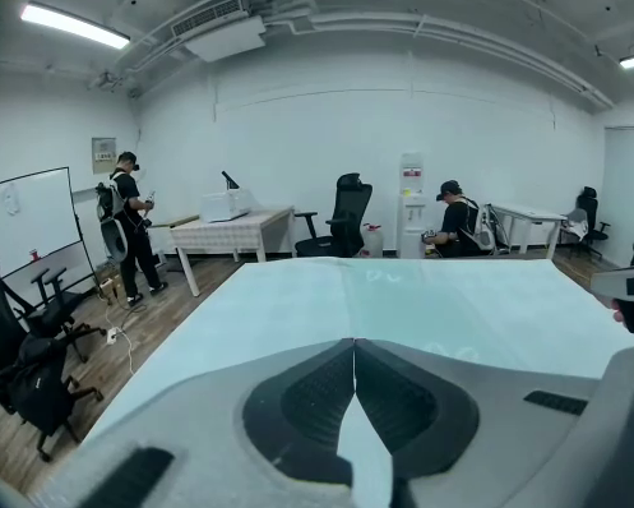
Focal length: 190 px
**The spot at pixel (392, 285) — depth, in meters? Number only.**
0.478

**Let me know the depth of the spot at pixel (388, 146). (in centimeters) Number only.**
195.2

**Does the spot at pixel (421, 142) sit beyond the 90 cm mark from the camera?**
Yes.

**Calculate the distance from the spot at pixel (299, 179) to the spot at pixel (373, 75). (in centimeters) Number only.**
157.3

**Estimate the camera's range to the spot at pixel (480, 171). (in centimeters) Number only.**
178.6

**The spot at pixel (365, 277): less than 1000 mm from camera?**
Yes.

